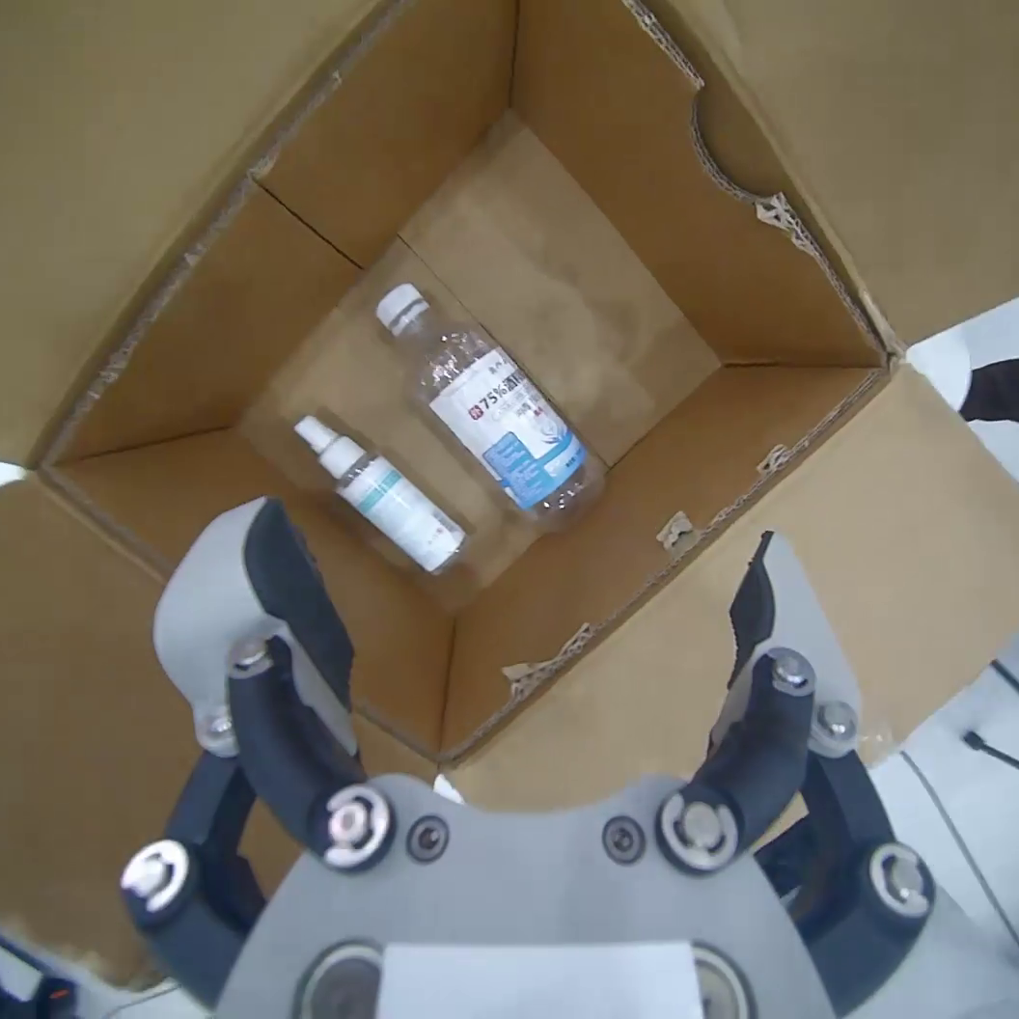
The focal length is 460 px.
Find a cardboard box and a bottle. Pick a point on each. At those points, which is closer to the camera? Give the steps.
Cardboard box: at (177, 206), depth ≈ 15.0 cm
Bottle: at (374, 486), depth ≈ 31.1 cm
Depths: 15.0 < 31.1
Answer: cardboard box
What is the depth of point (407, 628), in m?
0.311
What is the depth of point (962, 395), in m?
0.376
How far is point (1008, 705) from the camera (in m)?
1.306
